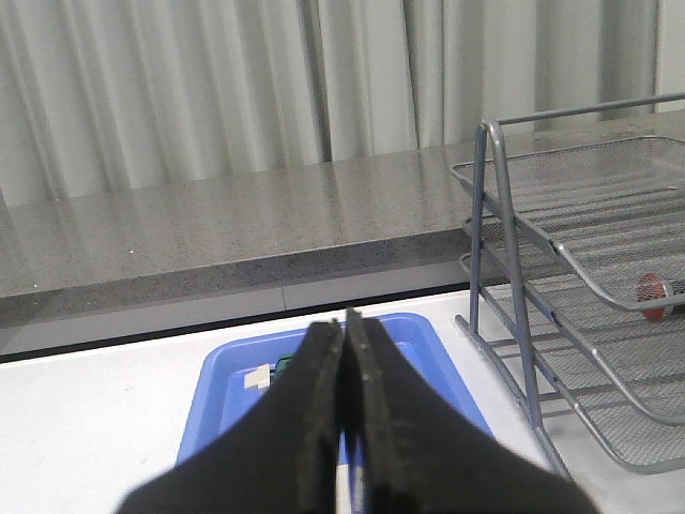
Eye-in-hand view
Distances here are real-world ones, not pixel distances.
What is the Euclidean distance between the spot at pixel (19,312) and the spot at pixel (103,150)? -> It's about 67.8cm.
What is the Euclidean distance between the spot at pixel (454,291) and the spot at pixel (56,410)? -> It's about 51.4cm.
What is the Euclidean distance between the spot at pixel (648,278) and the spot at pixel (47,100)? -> It's about 123.6cm.
